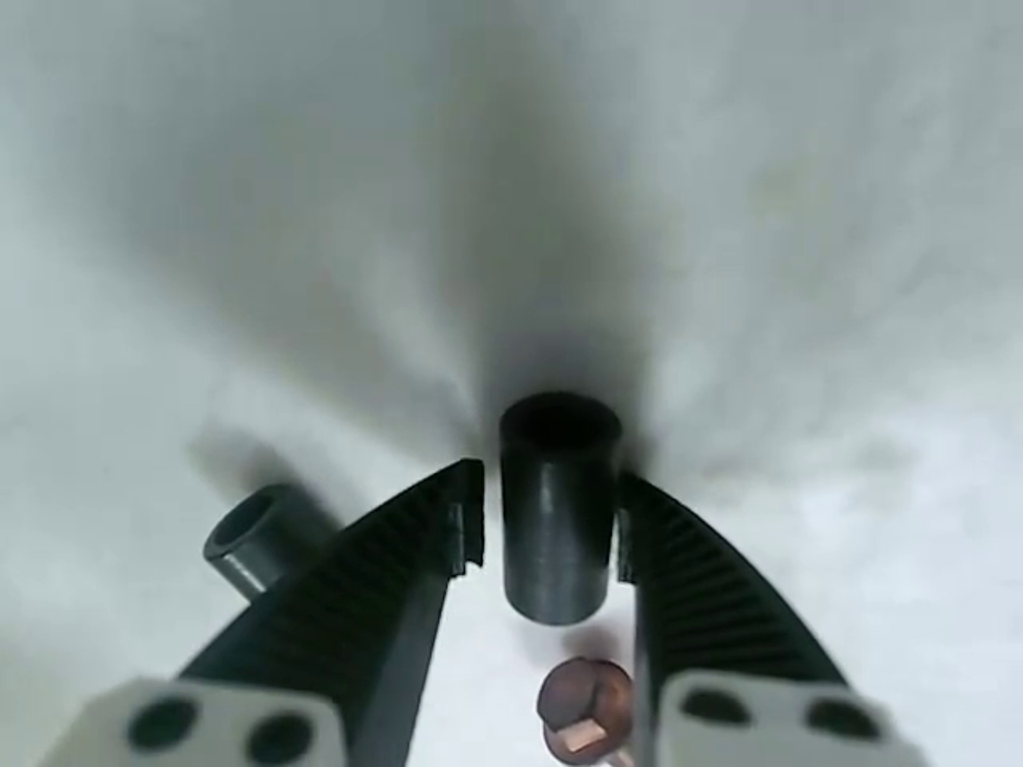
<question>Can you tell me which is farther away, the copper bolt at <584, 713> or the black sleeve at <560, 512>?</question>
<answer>the copper bolt</answer>
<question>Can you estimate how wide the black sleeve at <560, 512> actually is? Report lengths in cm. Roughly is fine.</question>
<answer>2 centimetres</answer>
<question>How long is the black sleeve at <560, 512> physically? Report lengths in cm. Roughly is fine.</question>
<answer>4 centimetres</answer>
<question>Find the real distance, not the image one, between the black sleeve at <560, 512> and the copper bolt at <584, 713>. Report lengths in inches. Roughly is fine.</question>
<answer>2 inches</answer>
